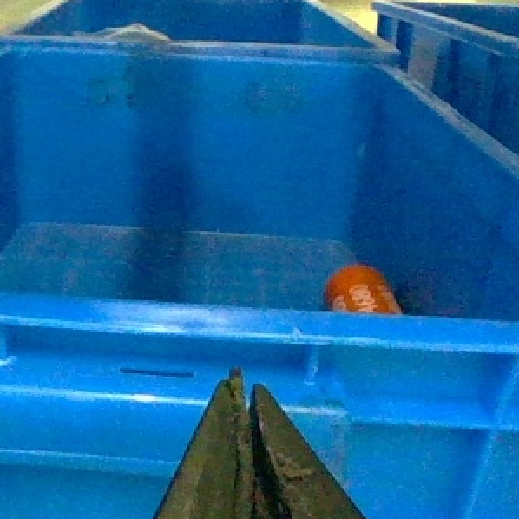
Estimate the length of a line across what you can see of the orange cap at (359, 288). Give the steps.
Physical size ≈ 4.3 cm
Edges: (325, 287), (391, 290)
Size in pixels = √((391 − 325)² + (290 − 287)²) = 66 px
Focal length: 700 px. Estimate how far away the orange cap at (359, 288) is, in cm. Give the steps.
Distance = focal length × physical size / size in pixels = 700 × 4.3 / 66 = 45.6 cm
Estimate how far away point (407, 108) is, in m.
0.473
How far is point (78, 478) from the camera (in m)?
0.213
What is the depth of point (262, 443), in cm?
8.5
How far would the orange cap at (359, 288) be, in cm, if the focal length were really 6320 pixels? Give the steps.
Distance = focal length × physical size / size in pixels = 6320 × 4.3 / 66 = 411.8 cm
